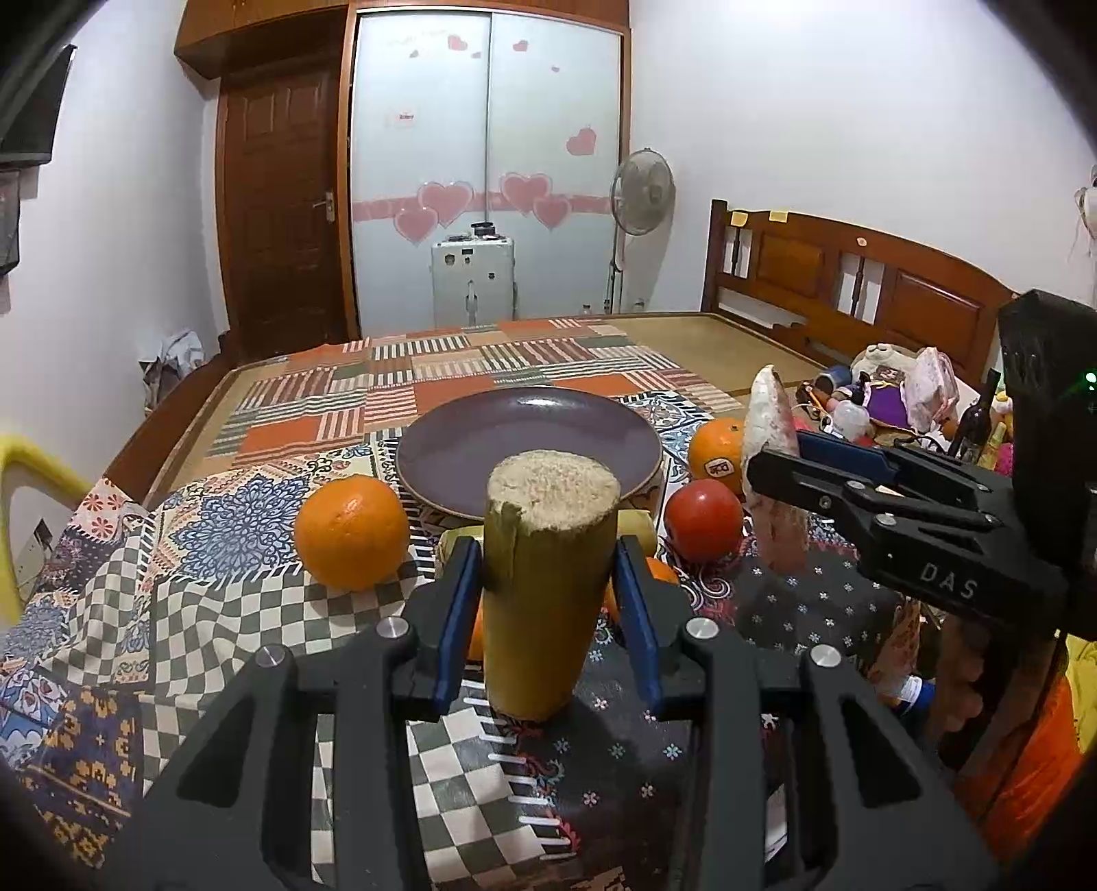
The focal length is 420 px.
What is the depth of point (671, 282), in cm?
196.1
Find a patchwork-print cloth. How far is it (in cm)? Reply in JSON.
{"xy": [227, 521], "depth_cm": 25.1}
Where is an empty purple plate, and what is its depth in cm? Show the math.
Pixel: (480, 439)
Edge pixels: (395, 467), (655, 430)
Span in the image = sqrt((655 - 395)^2 + (467 - 430)^2) = 263 px
True span ≈ 19.7 cm
Distance = focal length * true span / span in the image = 420 * 19.7 / 263 = 31.5 cm
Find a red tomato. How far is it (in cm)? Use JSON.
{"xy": [705, 519], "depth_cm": 21.5}
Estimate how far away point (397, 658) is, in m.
0.068
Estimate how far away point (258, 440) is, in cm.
71.0
